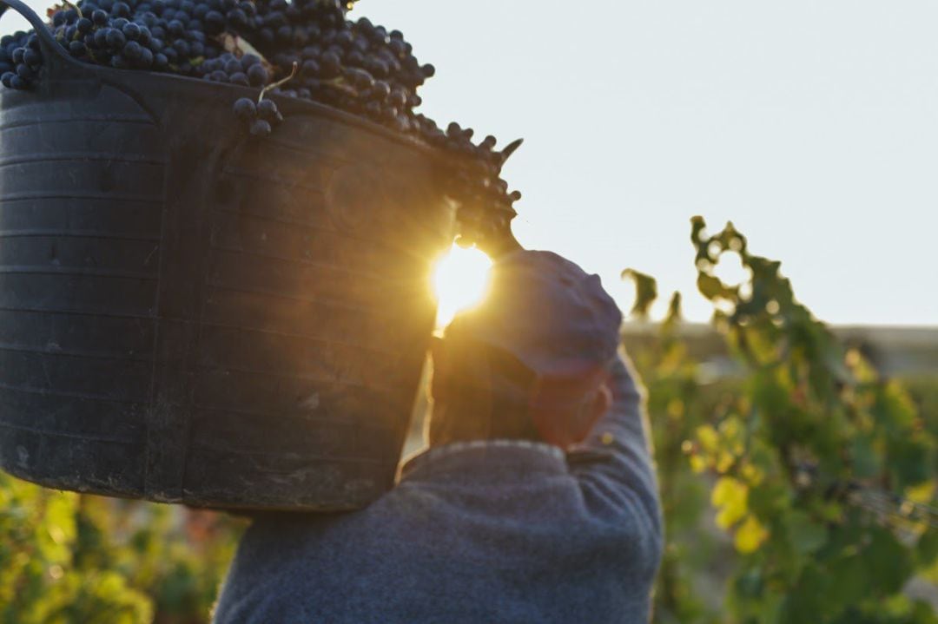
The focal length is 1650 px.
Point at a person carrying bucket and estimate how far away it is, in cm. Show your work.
Location: (492, 483)
Edges: (218, 622), (630, 367)
Size in the image = √((630 − 218)² + (622 − 367)²) = 485 px
True size ≈ 54.0 cm
Depth = focal length × true size / size in the image = 1650 × 54.0 / 485 = 183.7 cm
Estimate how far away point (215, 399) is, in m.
1.590
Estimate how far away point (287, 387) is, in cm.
161.2
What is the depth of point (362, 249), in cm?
163.6
